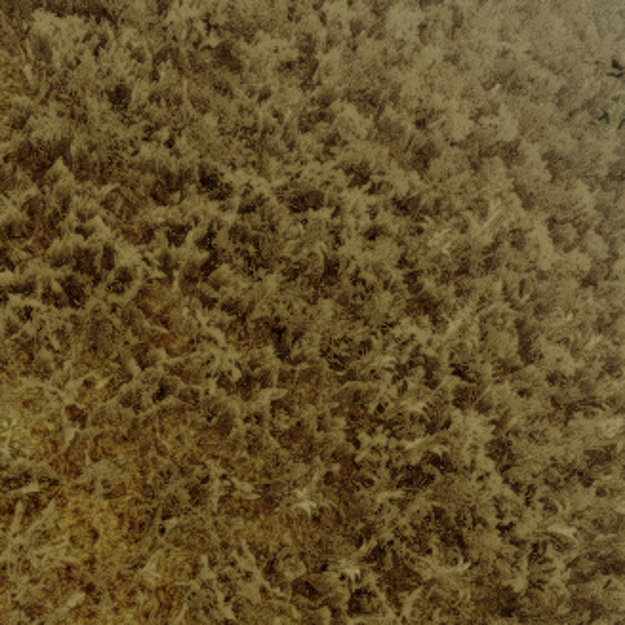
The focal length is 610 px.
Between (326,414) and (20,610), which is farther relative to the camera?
(326,414)

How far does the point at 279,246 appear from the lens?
18.9 ft

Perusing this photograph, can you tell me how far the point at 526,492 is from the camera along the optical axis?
5956 mm

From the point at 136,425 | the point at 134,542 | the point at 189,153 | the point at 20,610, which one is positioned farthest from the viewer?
the point at 189,153

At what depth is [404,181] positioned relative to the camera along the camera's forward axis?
6445mm

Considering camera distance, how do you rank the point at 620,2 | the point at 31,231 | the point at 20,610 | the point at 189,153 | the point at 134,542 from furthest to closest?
1. the point at 620,2
2. the point at 189,153
3. the point at 31,231
4. the point at 134,542
5. the point at 20,610

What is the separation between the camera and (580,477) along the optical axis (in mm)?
6282

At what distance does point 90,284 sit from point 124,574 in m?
2.17

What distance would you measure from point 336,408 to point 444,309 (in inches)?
67.8

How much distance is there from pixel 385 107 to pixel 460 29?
2205 millimetres

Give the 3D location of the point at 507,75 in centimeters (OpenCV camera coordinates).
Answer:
(287, -343, 868)

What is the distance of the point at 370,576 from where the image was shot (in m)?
4.61

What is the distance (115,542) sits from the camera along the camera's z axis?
180 inches

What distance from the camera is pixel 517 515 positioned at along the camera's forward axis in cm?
580

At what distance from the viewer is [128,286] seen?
5.25m

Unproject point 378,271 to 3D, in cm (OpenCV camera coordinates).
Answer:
(70, -41, 622)

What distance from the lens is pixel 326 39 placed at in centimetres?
738

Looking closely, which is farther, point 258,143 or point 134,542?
point 258,143

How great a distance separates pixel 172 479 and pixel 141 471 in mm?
508

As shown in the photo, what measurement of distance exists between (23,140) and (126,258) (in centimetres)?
129

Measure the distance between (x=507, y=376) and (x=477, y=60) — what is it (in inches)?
179

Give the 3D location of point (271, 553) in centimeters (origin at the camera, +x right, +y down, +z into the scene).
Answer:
(-30, 193, 489)

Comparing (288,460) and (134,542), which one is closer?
(134,542)
